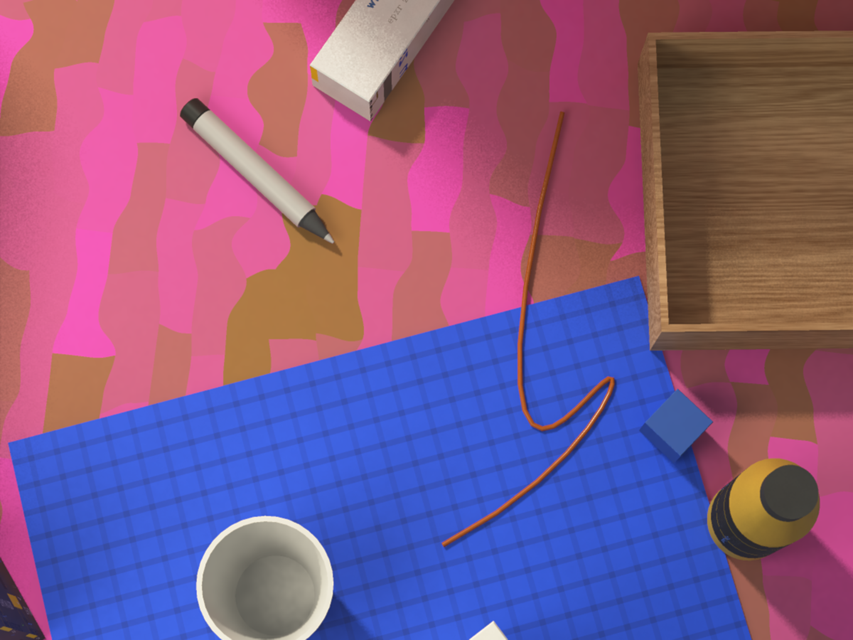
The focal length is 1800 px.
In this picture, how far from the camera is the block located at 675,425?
110.0 cm
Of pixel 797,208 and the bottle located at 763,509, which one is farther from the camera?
Pixel 797,208
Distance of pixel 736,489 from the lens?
102.7 cm
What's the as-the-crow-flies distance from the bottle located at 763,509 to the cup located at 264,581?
30.8 cm
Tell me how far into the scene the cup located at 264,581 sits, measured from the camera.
110.1 cm
